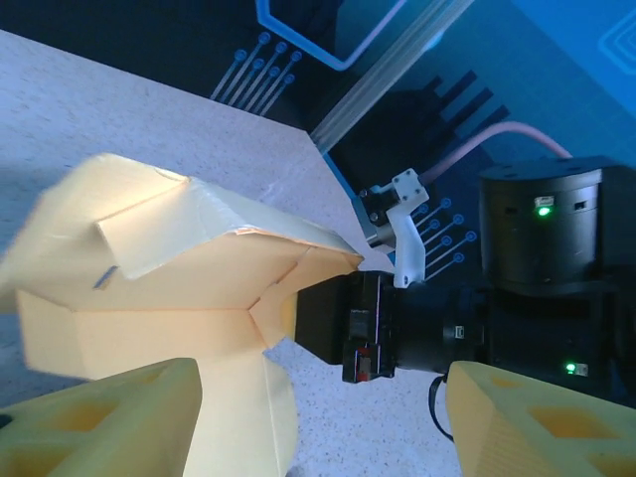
**Question:** Checking: how far is the spot at pixel (397, 128) from my camera right now in millimeters? No need to be exact. Number only.
**Answer:** 745

**Question:** Quick one: depth of the spot at pixel (269, 82) in millimeters? No need to be exact. Number only.
**Answer:** 643

**Question:** Next: the spot at pixel (235, 53) or the spot at pixel (338, 57), which is closer to the camera?
**Answer:** spot at pixel (235, 53)

**Question:** i need the depth for the spot at pixel (549, 254)
(in millimeters) No need to be exact. Number only.
**Answer:** 181

